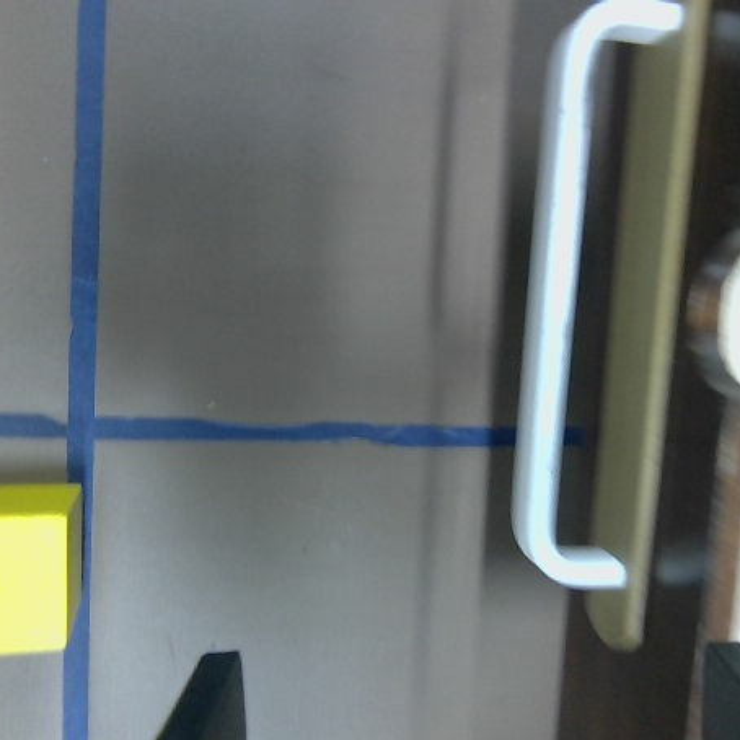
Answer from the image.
The fingertips would draw level with the white handle after a forward move of 140 millimeters.
Measured against the claw, the white handle lies right.
